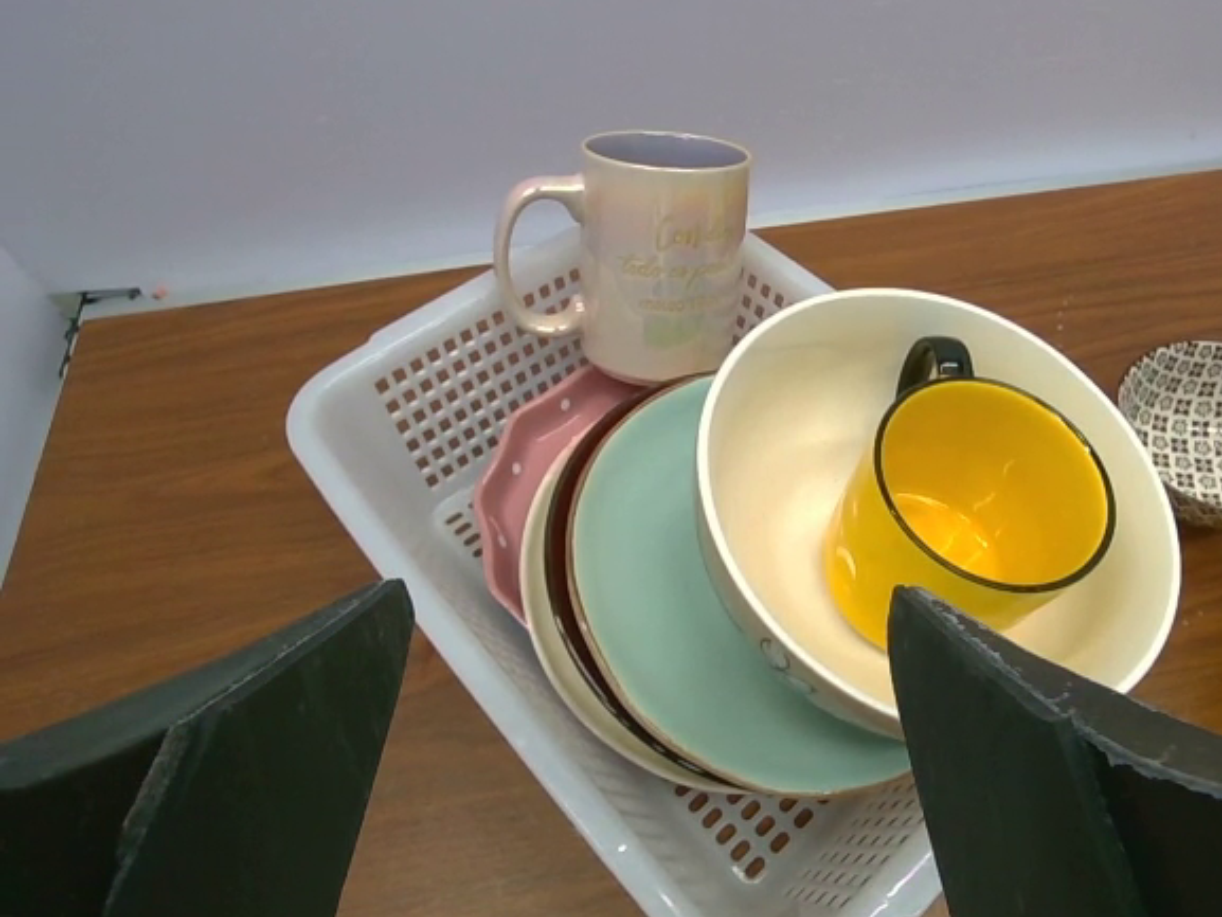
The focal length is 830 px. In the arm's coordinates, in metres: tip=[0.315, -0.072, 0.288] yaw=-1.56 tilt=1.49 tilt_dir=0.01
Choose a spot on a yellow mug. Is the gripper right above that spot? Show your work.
Yellow mug: pixel (981, 500)
Spot straight below the gripper: (672, 855)
Error right in the image ≈ 0.131 m
Error up in the image ≈ 0.132 m
Image right, in the arm's axes = (cos(yaw), sin(yaw)) = (cos(-1.56), sin(-1.56)) = (0.011, -1.000)
Image up, in the arm's axes = (-sin(yaw), cos(yaw)) = (1.000, 0.011)
Move = error right · image right + error up · image up = 0.131 · (0.011, -1.000) + 0.132 · (1.000, 0.011) = (0.133, -0.130) m
Goal = tip + move = (0.315, -0.072) + (0.133, -0.130) = (0.448, -0.202) m
Length of the move = √(0.133² + (-0.130)²) = 0.186 m
Lined up (within 0.02 m)? 0.186 ≥ 0.02, so no
